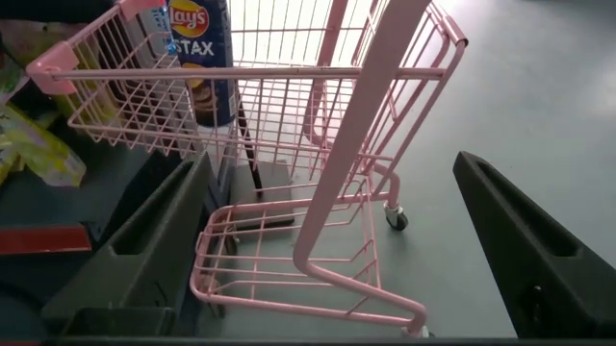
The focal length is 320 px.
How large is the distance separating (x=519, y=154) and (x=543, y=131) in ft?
0.595

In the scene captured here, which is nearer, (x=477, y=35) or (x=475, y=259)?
(x=475, y=259)

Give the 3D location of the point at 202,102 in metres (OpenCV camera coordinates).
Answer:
(-0.137, -0.095, 0.418)

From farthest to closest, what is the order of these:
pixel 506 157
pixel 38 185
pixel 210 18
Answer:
pixel 506 157 → pixel 38 185 → pixel 210 18

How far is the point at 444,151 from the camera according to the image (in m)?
1.180

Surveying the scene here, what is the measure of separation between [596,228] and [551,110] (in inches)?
22.47

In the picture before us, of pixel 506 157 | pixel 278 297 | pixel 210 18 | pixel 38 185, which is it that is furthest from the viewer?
pixel 506 157

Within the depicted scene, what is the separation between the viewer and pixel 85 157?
530 millimetres

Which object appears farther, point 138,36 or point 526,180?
point 526,180

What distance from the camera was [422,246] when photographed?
0.943m

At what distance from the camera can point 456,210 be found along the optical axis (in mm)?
1016

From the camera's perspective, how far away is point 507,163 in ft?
3.717

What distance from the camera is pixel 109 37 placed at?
1.549ft

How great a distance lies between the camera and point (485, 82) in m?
1.433

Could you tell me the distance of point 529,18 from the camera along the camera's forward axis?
5.857 ft

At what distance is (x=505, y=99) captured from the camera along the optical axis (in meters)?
1.351

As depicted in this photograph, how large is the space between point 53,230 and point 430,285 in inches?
33.41

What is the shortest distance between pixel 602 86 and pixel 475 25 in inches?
27.29

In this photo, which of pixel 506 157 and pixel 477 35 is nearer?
pixel 506 157

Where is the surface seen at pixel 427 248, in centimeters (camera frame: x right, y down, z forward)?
(36.3, 22.3, 93.7)

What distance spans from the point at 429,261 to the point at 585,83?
1.203 m

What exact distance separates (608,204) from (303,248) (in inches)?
44.15

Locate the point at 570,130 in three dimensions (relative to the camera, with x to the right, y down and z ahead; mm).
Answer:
(1033, -171, 1220)
